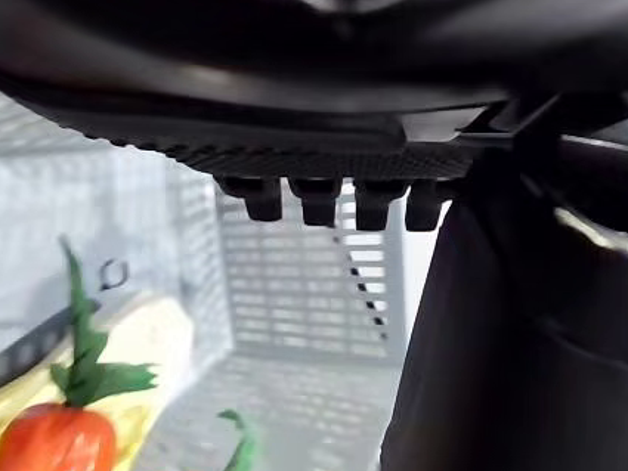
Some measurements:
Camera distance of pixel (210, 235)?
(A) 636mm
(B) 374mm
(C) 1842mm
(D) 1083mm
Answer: B
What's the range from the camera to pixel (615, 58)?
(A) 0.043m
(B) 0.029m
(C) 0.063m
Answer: A
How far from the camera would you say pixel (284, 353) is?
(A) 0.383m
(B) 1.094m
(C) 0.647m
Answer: A
